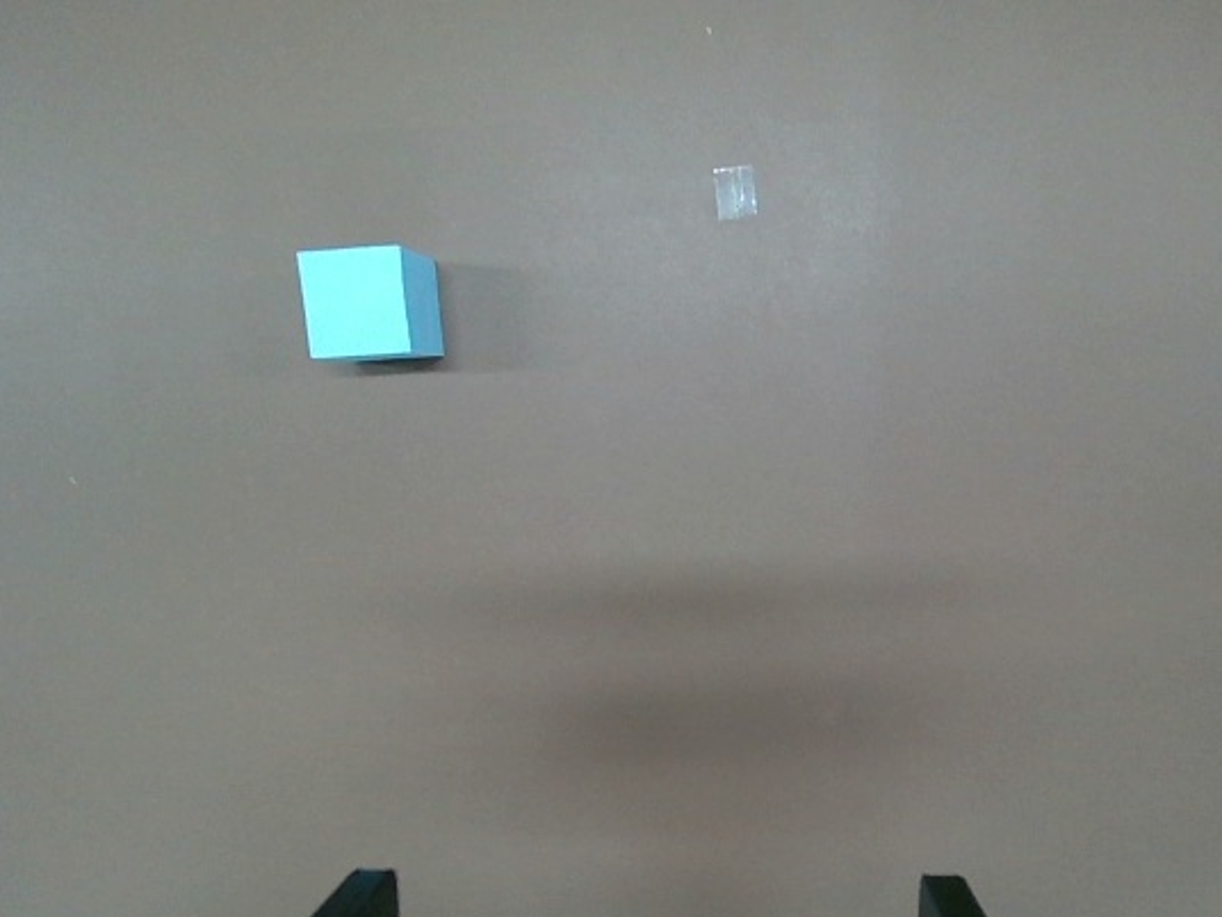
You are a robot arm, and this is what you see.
The image puts the blue block at a depth of 498 mm.
The breadth of the blue block is about 76 mm.
